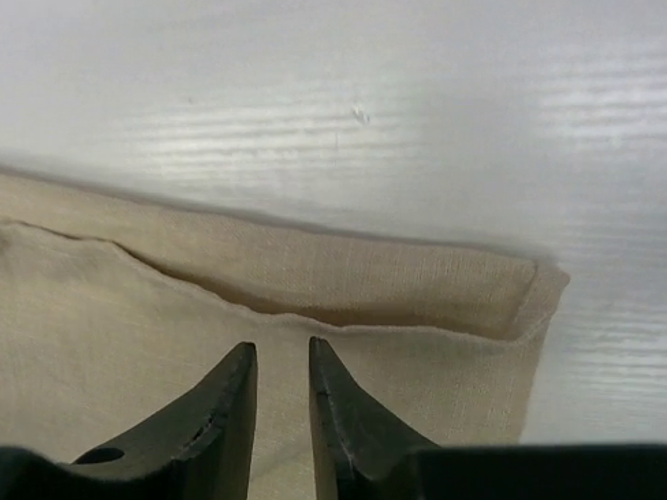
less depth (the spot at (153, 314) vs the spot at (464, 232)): spot at (464, 232)
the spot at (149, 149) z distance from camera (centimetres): 19.3
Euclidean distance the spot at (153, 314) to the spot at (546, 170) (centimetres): 14.3
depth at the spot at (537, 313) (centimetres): 16.9
